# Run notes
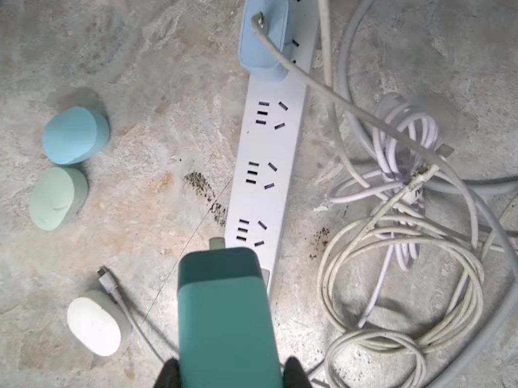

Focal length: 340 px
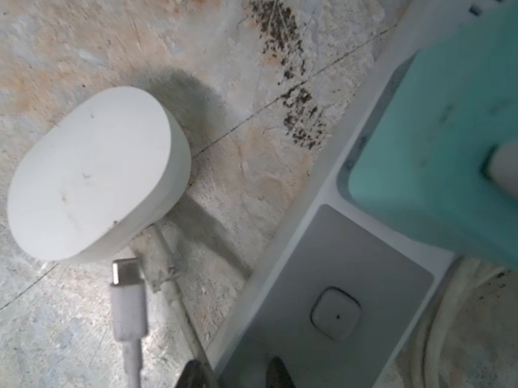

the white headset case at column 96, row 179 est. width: 42 millimeters
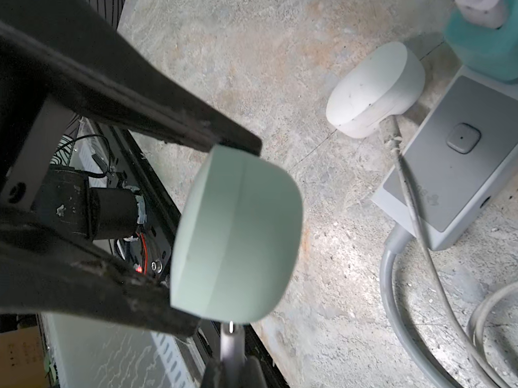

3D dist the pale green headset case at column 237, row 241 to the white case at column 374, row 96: 164 millimeters
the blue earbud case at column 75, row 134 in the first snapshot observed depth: 296 millimeters
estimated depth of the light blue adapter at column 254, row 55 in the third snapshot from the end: 213 millimeters
